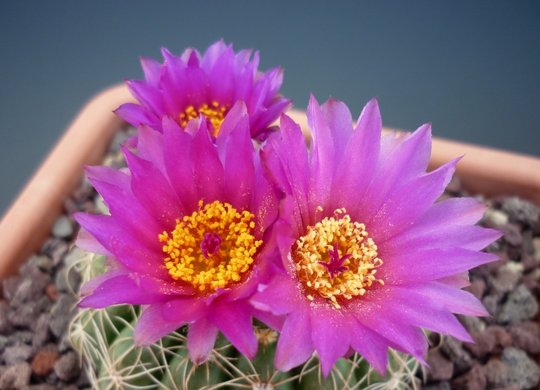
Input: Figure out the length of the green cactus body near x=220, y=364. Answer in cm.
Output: 7.7 centimetres.
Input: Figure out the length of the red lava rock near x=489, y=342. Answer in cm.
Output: 1.3 centimetres.
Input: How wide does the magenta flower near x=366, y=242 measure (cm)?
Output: 5.5 centimetres.
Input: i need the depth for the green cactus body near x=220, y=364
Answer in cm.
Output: 16.9 centimetres.
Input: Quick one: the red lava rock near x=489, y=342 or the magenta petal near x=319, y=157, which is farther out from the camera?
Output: The red lava rock.
